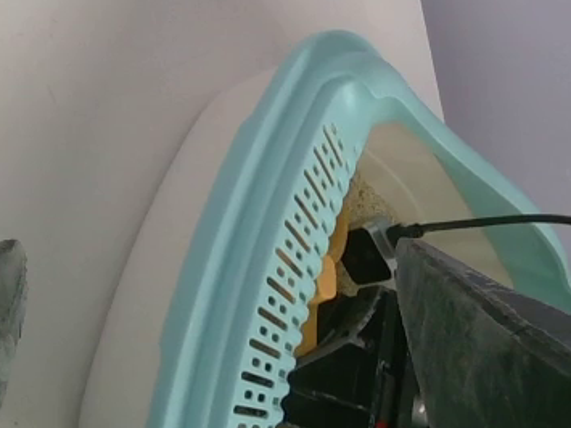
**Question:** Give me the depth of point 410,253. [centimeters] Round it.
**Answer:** 14 centimeters.

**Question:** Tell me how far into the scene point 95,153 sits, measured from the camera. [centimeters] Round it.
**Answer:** 33 centimeters.

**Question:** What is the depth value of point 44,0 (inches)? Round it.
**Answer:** 12 inches.

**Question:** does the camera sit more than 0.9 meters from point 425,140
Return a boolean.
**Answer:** False

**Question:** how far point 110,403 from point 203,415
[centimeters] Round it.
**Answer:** 6 centimeters.

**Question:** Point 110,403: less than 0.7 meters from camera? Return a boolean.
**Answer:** True

